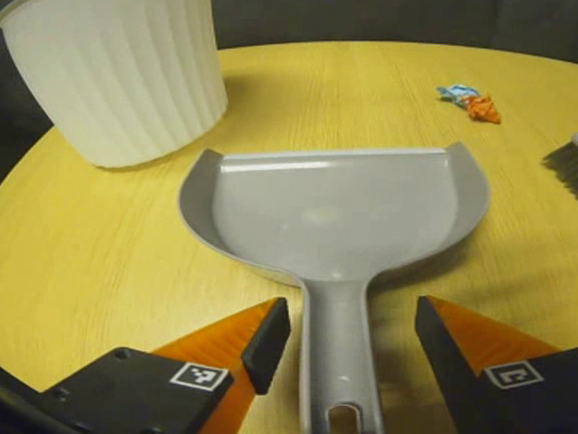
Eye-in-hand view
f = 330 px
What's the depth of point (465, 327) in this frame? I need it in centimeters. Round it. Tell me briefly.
Relative to the camera, point (465, 327) sits at a depth of 10 centimeters.

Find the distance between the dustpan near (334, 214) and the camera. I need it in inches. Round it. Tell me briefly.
The estimated depth of the dustpan near (334, 214) from the camera is 9 inches.

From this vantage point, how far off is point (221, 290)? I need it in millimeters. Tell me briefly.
From where the picture was taken, point (221, 290) is about 205 millimeters away.

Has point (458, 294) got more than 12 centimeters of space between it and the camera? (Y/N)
Y

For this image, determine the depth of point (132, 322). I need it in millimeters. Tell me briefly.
The distance between the lens and point (132, 322) is 195 millimeters.

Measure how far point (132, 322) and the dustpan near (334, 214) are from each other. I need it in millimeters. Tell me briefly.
Between point (132, 322) and the dustpan near (334, 214), the distance is 174 millimeters.

